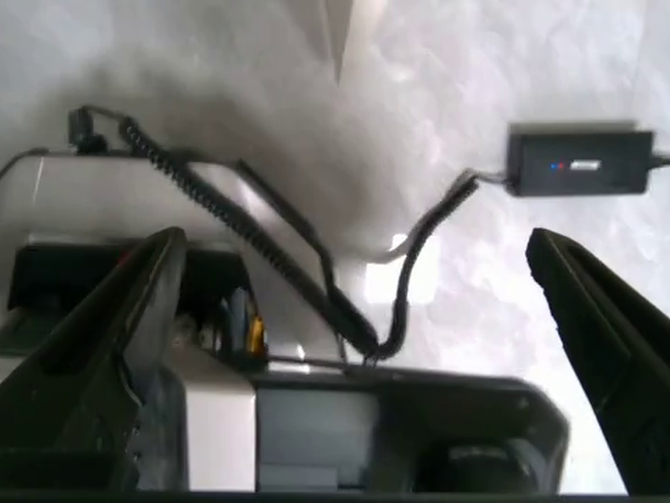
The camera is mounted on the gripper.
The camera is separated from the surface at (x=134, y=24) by 70.9cm.
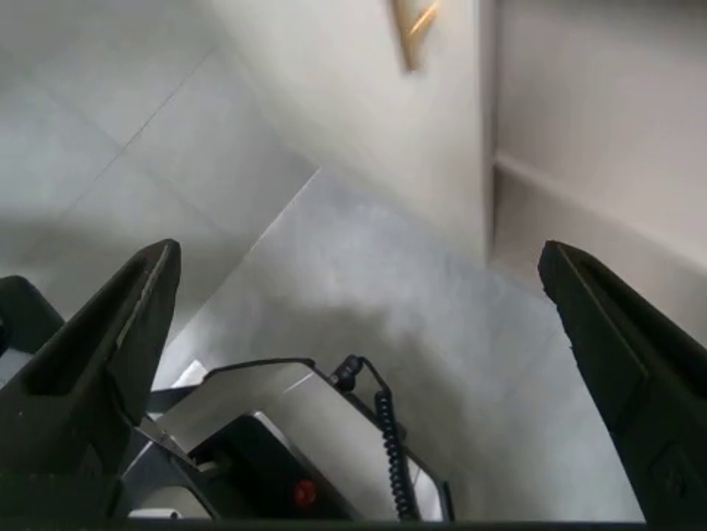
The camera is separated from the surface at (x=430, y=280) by 91.9cm.
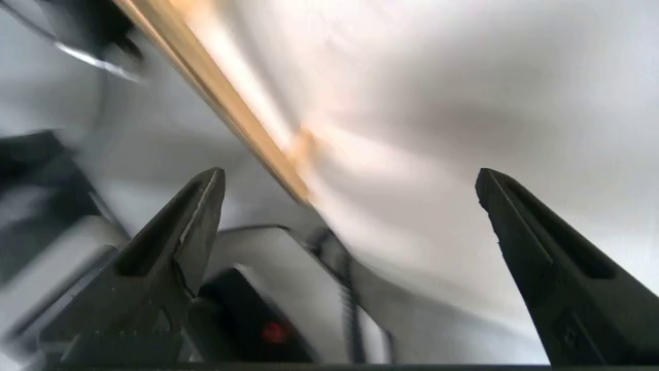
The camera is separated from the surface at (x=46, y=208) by 52.8cm.
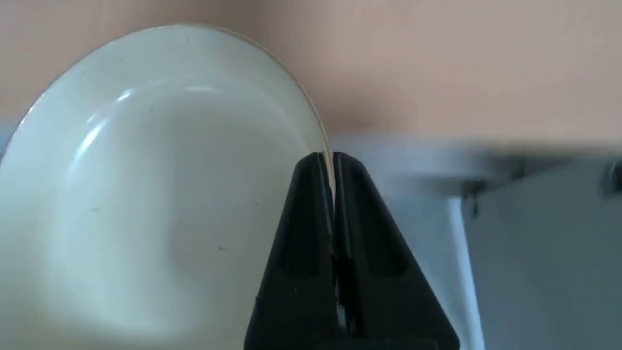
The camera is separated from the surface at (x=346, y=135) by 18.0cm.
